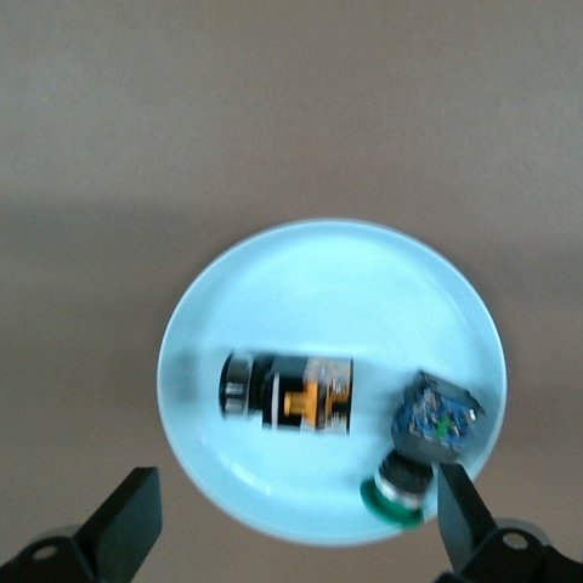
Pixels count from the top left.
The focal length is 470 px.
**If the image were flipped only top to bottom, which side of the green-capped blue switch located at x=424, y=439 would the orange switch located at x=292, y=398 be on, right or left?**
Left.

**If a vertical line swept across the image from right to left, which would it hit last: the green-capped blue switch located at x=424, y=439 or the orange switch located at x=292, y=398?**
The orange switch.

